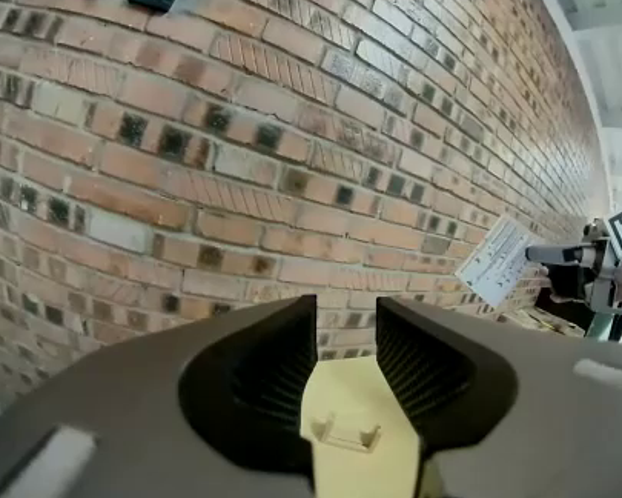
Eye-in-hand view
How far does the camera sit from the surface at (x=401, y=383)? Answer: 3.6 inches
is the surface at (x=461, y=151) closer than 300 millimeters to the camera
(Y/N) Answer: N
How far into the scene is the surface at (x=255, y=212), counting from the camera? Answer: 16.8 inches
